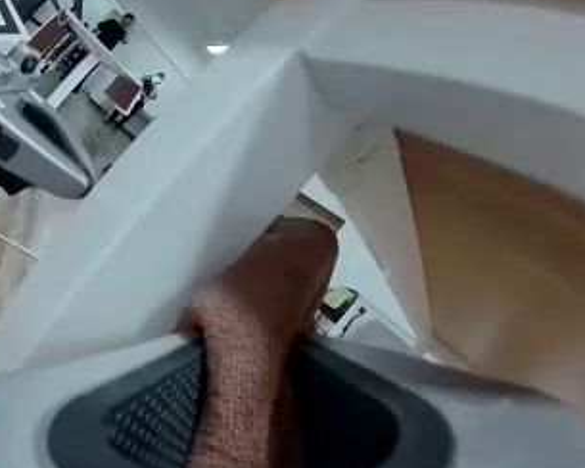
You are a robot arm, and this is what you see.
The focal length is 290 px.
If I'm looking through this camera, how far away is the spot at pixel [248, 39]? Answer: About 10.0 cm
If I'm looking through this camera, how far away is the spot at pixel [265, 29]? Answer: About 9.7 cm
If I'm looking through this camera, how far away is the spot at pixel [20, 89]? Answer: About 16.0 cm
If I'm looking through this camera, how far away is the spot at pixel [39, 114]? Answer: About 17.8 cm
If I'm looking through this camera, how far away is the spot at pixel [280, 29]? Answer: About 9.1 cm
If I'm looking through this camera, how far away is the spot at pixel [233, 4]? Answer: About 428.4 cm
